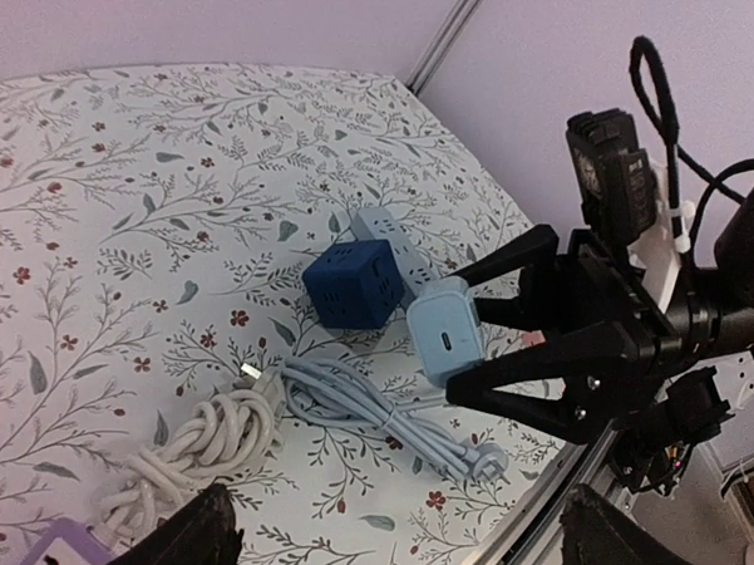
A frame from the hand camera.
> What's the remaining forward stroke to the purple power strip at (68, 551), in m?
Approximately 0.023 metres
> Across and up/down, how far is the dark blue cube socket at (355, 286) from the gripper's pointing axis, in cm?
Left by 3.5 centimetres / down by 5.0 centimetres
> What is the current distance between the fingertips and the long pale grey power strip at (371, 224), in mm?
Approximately 388 millimetres
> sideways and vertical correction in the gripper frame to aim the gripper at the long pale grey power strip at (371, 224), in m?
Left by 0.030 metres / down by 0.037 metres
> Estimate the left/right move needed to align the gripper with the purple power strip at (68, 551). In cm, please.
Left by 18.9 centimetres
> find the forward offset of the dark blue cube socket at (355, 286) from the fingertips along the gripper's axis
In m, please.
Approximately 0.247 metres
